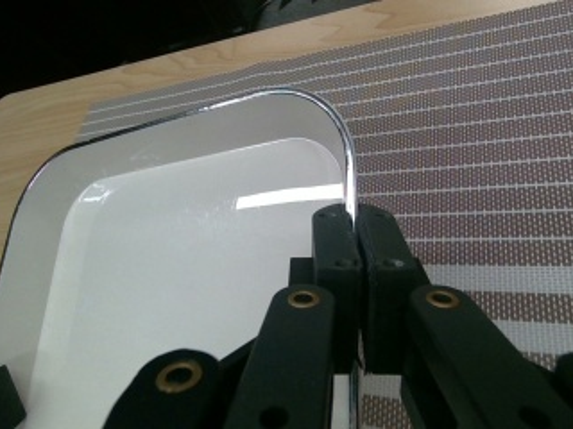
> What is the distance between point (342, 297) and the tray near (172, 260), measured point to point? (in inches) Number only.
3.8
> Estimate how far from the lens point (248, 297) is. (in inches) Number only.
5.2
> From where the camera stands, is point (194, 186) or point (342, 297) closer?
point (342, 297)
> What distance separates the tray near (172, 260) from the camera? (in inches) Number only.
6.1
